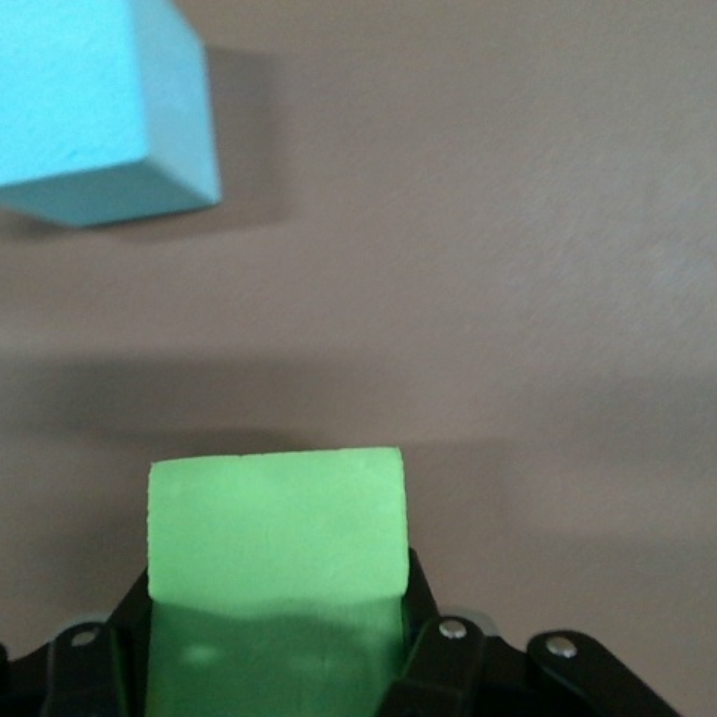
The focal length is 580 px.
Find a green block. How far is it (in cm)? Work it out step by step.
Location: (280, 548)
Edges: (150, 582), (405, 582)
Span in pixels = 405 − 150 = 255 px
Physical span ≈ 5.8 cm
Depth = focal length × physical span ÷ span in pixels = 580 × 5.8 ÷ 255 = 13.2 cm
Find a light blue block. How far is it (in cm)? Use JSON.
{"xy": [73, 100], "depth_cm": 15.0}
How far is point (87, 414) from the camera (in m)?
0.224
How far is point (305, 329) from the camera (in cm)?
21.0
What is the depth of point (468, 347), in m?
0.202
